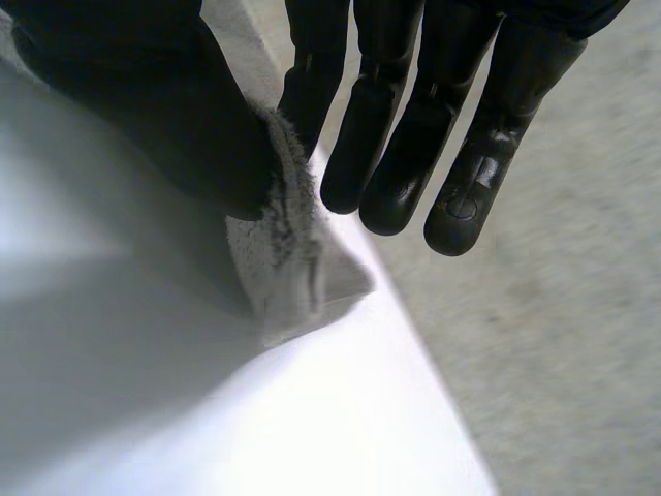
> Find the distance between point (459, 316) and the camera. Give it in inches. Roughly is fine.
Somewhere near 22 in.
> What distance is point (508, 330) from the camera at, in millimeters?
The depth is 536 mm.
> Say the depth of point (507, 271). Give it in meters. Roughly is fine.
Depth: 0.53 m.
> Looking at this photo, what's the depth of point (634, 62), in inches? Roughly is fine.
Point (634, 62) sits about 19 in away.
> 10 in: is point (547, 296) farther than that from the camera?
Yes
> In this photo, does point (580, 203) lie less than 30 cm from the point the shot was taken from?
No
